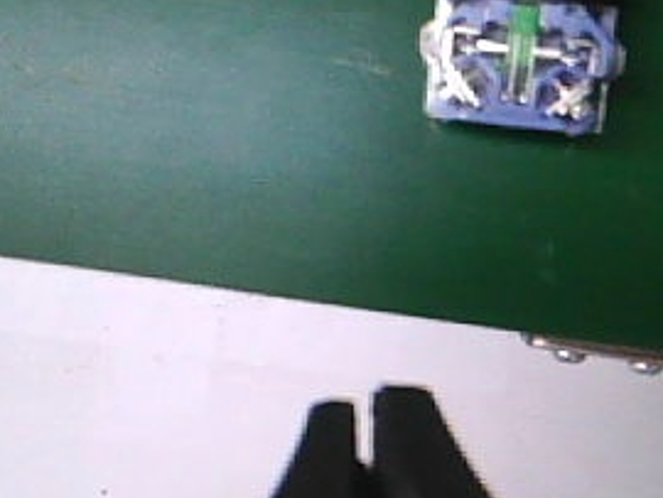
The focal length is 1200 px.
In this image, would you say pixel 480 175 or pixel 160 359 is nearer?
pixel 480 175

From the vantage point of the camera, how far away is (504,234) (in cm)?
22.9

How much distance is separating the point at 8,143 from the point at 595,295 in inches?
4.61

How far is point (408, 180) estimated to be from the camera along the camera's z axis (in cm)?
22.9

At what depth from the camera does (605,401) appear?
0.981 feet

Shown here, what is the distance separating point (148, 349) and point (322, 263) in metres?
0.090

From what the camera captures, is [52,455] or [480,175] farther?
[52,455]

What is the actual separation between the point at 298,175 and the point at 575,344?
2.46 inches

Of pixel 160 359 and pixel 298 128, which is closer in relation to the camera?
pixel 298 128

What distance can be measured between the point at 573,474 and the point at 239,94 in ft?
0.442

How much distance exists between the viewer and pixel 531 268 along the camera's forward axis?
0.750 feet

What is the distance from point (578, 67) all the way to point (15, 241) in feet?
0.370

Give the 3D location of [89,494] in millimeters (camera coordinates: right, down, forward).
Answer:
(-60, 61, 308)

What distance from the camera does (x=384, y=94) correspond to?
9.01 inches

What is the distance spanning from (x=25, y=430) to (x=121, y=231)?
95 millimetres

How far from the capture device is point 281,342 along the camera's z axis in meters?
0.306

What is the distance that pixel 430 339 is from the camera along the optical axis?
0.305 m

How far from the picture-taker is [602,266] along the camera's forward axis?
0.747 feet

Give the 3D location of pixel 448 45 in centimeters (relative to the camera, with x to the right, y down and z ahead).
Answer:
(2.2, -3.8, 22.4)

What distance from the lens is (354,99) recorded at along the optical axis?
0.753 ft

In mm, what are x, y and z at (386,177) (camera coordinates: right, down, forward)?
(11, -14, 229)
